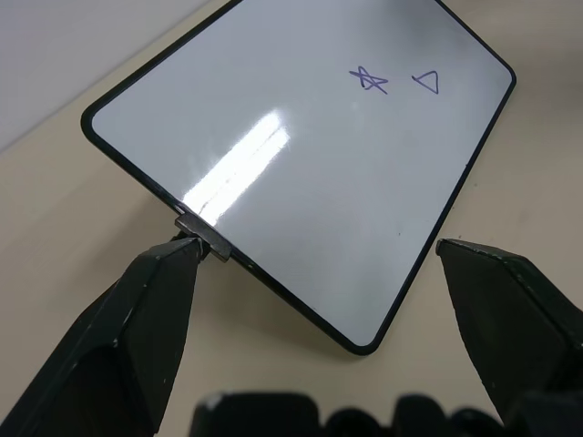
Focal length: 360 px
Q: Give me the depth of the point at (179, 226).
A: 17.7 centimetres.
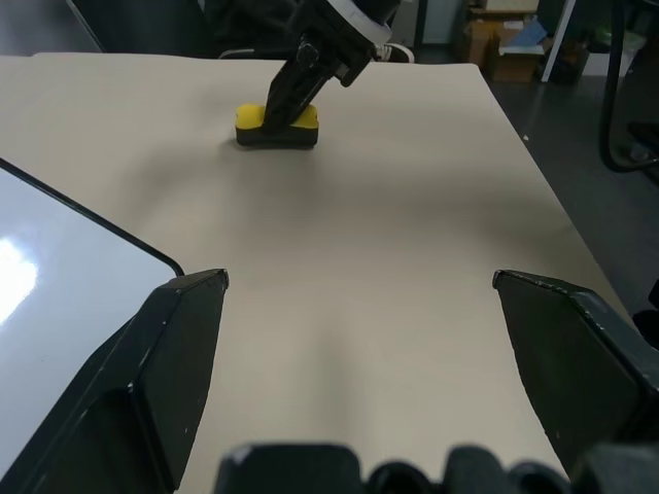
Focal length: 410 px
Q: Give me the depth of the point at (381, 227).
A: 26.3 centimetres.
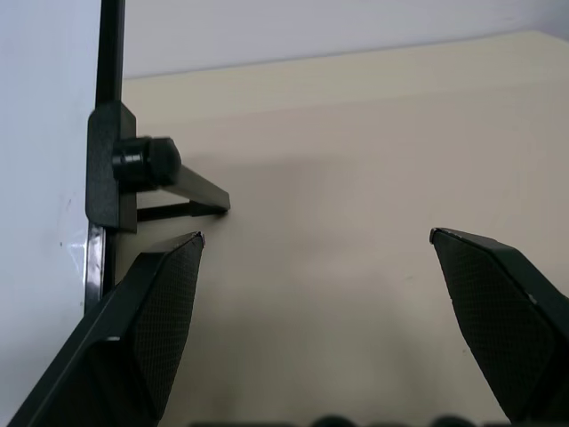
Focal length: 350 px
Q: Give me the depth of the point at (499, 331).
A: 7.2 centimetres.
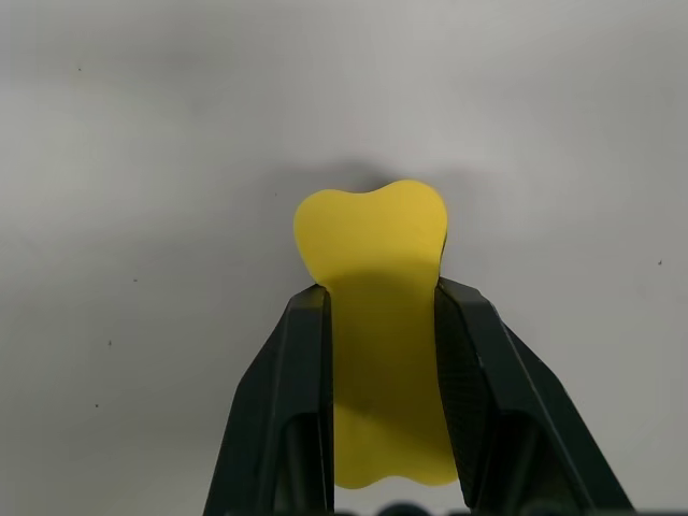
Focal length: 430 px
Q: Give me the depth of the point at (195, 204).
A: 11.6 centimetres.
